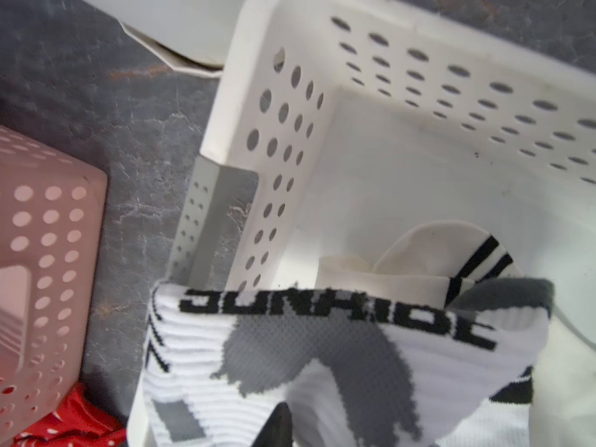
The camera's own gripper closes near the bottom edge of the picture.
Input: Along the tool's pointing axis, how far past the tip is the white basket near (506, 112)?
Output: Approx. 6.4 cm.
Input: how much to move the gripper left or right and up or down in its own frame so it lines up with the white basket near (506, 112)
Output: The gripper should go 6.5 cm to the right and 8.3 cm up.
